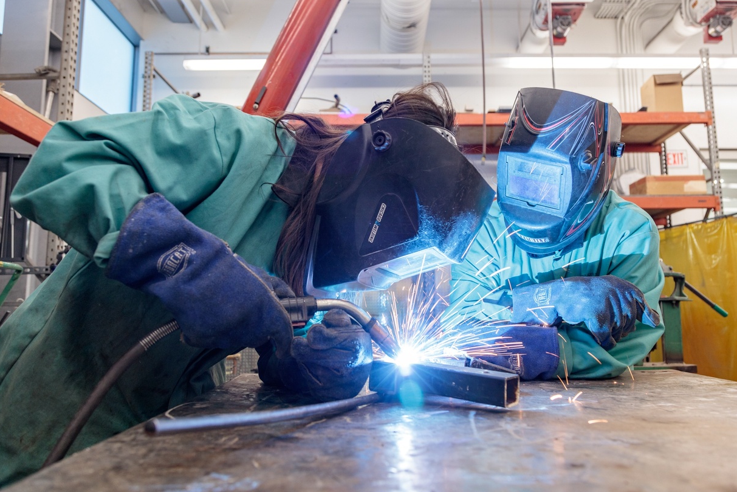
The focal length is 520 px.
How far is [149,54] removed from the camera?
499cm

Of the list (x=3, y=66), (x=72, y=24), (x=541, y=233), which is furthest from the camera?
(x=3, y=66)

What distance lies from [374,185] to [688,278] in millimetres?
4732

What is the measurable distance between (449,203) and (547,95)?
0.70m

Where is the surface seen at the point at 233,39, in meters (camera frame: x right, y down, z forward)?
(-1.76, -2.70, 6.75)

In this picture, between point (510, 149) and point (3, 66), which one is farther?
point (3, 66)

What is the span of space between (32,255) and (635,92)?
688 centimetres

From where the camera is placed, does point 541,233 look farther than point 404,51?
No

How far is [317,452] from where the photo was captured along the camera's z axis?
1.93 ft

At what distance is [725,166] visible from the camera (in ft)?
21.7

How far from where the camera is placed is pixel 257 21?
680 cm

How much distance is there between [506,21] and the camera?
6825 mm

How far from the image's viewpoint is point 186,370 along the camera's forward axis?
1.00m

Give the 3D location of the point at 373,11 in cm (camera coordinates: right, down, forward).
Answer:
(7, -303, 667)

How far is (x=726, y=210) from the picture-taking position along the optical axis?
672 centimetres

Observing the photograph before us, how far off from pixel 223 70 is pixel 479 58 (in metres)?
2.94

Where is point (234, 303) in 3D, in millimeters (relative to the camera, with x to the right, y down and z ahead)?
(-192, 83, 749)

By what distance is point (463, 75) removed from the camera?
6.61 meters

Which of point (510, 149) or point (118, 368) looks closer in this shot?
point (118, 368)

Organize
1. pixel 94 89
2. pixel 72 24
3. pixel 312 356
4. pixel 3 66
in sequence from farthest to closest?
pixel 94 89 > pixel 3 66 > pixel 72 24 > pixel 312 356

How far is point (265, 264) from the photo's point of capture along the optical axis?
1.06 m

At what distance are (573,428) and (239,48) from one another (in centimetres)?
695

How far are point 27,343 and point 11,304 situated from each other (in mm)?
3157
